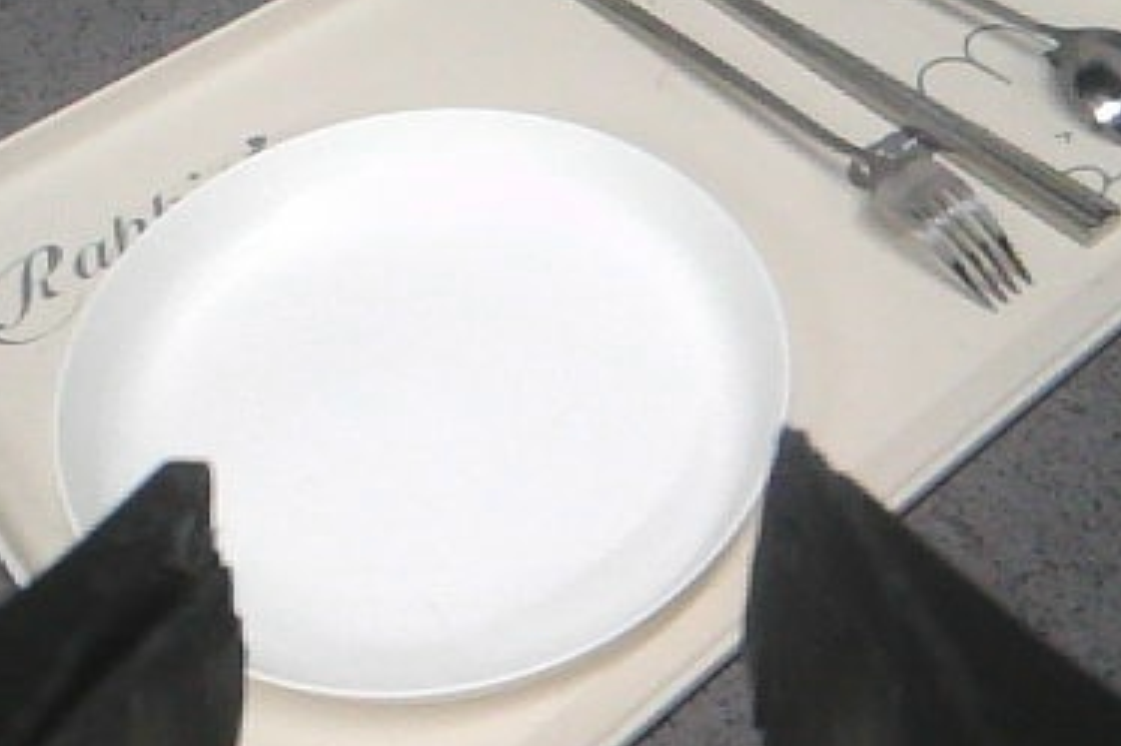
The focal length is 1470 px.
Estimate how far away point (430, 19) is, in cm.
49.2
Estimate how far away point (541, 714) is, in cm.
31.8
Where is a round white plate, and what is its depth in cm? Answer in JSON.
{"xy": [466, 355], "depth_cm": 38.7}
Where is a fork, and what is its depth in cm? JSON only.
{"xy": [918, 199], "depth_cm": 39.8}
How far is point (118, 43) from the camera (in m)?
0.500
